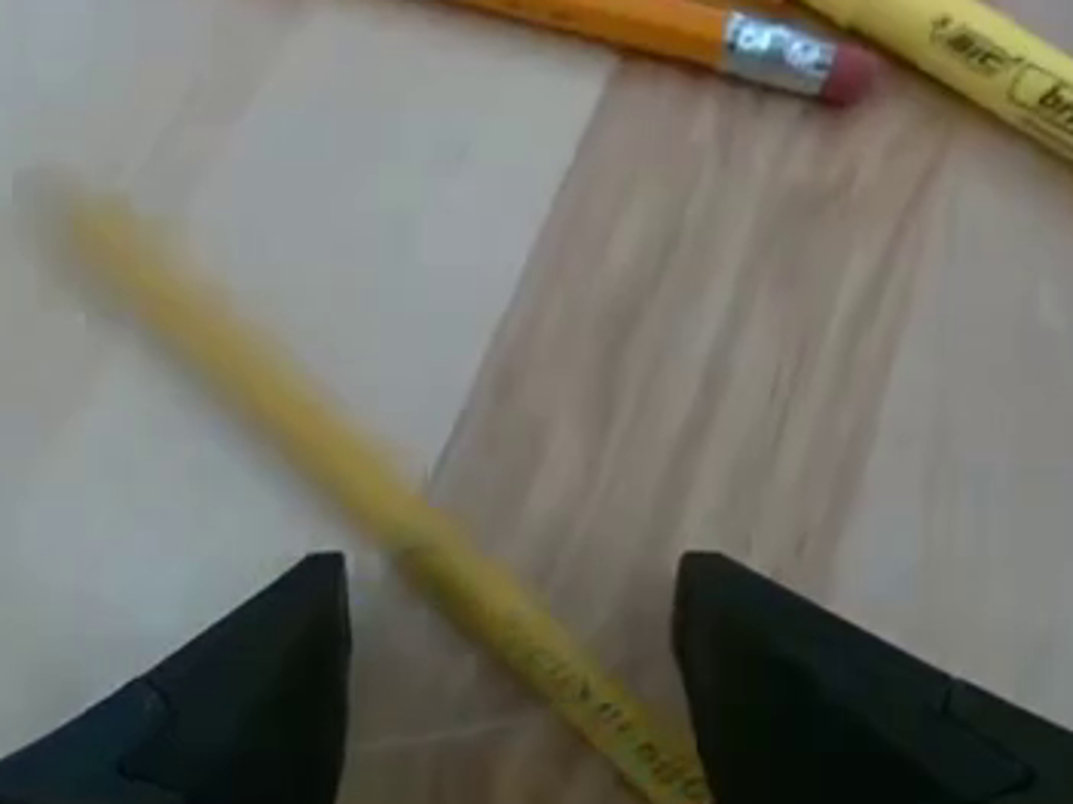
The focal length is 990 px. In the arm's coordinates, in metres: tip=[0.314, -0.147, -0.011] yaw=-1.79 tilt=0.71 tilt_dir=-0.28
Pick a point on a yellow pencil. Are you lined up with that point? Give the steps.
Yellow pencil: at (371, 496)
Where the gripper would land, going straight down: (523, 609)
Offset right in the picture ≈ -0.017 m
Offset up in the picture ≈ 0.014 m
Picture right, in the arm's axes = (cos(yaw), sin(yaw)) = (cos(-1.79), sin(-1.79)) = (-0.217, -0.976)
Picture up, in the arm's axes = (-sin(yaw), cos(yaw)) = (0.976, -0.217)
Move = offset right × picture right + offset up × picture up = -0.017 × (-0.217, -0.976) + 0.014 × (0.976, -0.217) = (0.017, 0.014) m
New position = tip + move = (0.314, -0.147) + (0.017, 0.014) = (0.331, -0.133) m
Distance to move = √(0.017² + 0.014²) = 0.022 m
Lined up (within 0.02 m)? 0.022 ≥ 0.02, so no
